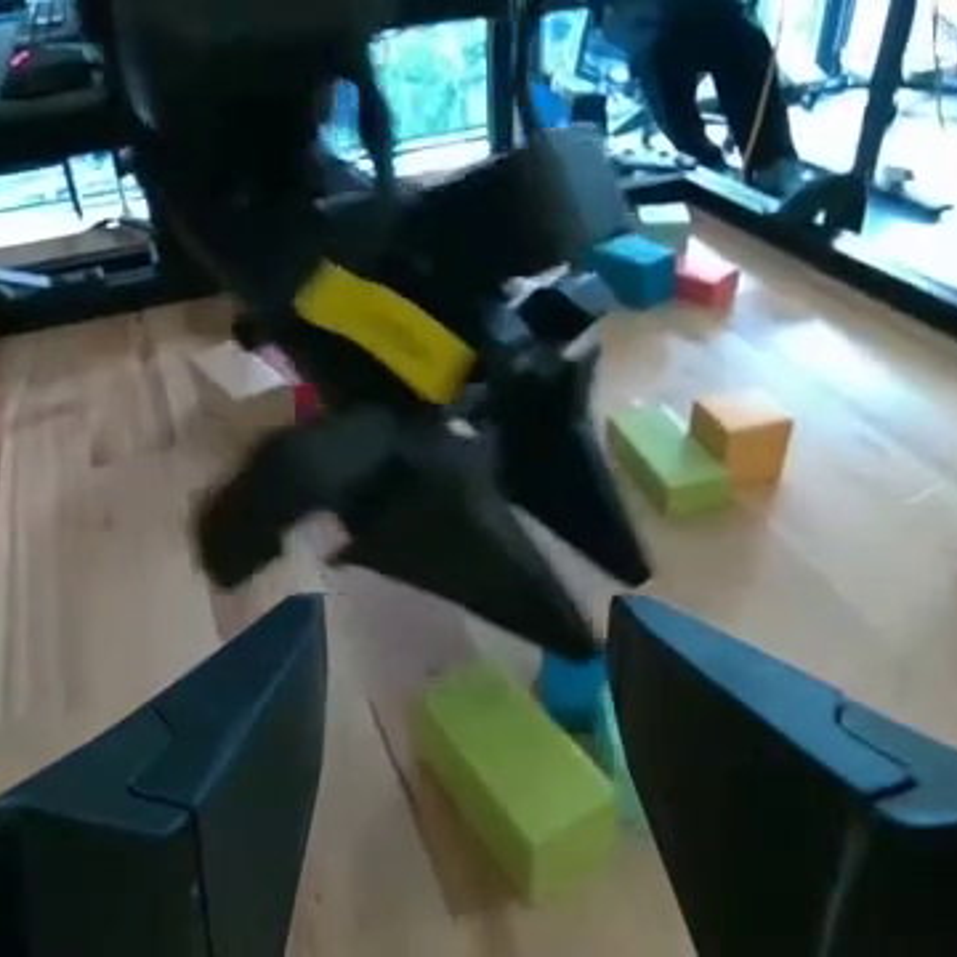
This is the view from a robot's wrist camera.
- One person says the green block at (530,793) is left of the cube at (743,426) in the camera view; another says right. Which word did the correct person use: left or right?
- Left
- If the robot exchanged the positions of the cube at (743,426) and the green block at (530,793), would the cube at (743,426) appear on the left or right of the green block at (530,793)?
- Left
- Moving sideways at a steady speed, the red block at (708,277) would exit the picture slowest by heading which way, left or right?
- Left
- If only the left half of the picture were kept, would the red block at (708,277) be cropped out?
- Yes
